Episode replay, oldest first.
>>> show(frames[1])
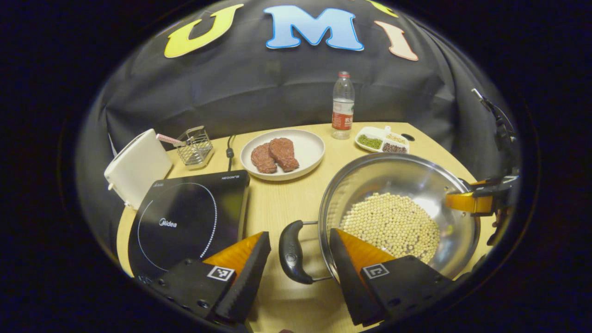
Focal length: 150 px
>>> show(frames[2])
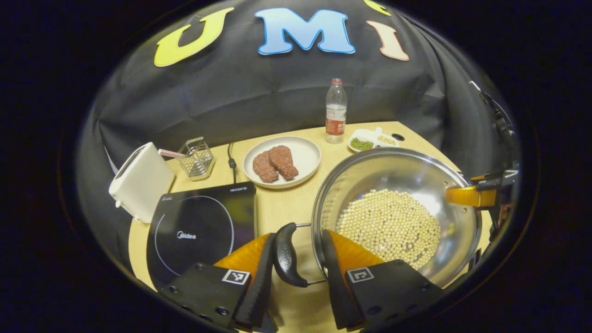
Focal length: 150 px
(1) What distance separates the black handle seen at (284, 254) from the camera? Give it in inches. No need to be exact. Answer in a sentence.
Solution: The camera is 4 in from the black handle seen at (284, 254).
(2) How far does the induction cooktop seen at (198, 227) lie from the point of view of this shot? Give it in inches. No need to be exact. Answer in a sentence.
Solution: I'd estimate 8 in.
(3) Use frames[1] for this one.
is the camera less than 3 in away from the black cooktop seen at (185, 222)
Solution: No.
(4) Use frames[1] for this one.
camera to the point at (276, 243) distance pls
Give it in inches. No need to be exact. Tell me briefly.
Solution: Depth: 8 in.
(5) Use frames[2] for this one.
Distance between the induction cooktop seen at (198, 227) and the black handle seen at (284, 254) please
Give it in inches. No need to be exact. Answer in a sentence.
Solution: They're about 7 in apart.
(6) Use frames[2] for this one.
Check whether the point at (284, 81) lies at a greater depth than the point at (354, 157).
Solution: Yes.
